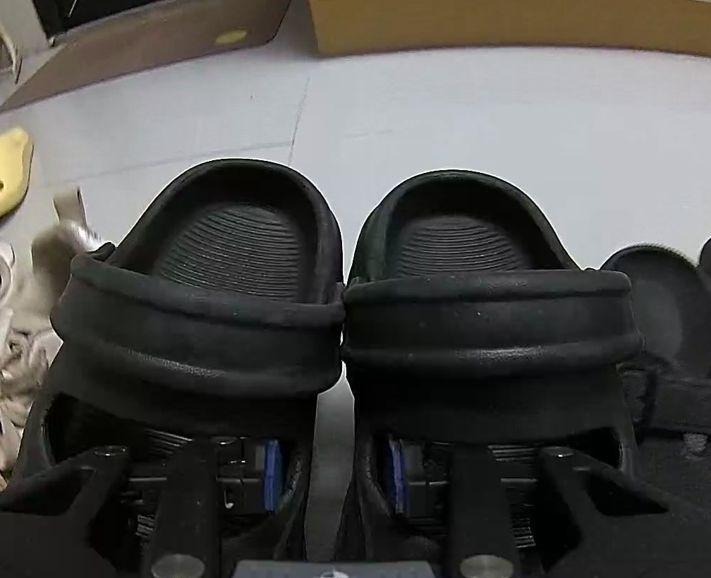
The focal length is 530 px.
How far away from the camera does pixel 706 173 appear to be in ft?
1.390

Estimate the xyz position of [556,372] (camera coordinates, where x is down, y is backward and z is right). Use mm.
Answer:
(16, -95, 39)

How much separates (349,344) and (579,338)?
0.049m

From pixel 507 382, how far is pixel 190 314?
0.063 meters

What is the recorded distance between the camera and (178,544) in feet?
0.201

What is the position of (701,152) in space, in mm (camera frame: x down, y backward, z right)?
(-142, -447, 363)

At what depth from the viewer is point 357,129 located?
1.725ft

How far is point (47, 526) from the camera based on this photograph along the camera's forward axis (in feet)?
0.196

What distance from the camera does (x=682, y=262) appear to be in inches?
11.84

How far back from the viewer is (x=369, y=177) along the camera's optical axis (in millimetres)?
465

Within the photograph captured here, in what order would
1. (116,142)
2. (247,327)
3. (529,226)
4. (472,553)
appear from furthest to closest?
(116,142) > (529,226) > (247,327) > (472,553)

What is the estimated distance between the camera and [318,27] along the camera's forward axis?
2.070ft

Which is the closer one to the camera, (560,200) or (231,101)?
(560,200)

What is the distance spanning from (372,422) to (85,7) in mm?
1328

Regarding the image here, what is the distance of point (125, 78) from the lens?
29.64 inches

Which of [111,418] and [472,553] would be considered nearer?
[472,553]

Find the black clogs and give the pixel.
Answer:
(333, 308)

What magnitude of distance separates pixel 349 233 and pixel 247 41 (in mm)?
525
